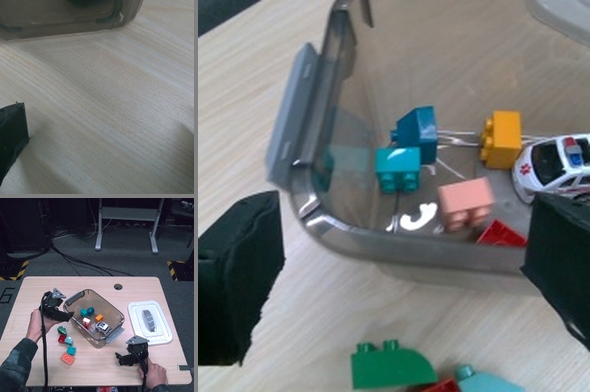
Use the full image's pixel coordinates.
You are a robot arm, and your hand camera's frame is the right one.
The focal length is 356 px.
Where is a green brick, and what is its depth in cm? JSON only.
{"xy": [393, 368], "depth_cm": 20.1}
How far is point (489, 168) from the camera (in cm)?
27.9
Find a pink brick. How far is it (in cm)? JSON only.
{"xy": [464, 203], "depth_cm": 22.9}
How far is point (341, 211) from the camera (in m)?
0.177
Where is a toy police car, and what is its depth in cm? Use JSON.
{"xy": [569, 163], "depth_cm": 23.1}
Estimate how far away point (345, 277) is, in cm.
25.7
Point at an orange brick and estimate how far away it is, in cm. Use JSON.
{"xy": [504, 137], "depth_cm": 25.3}
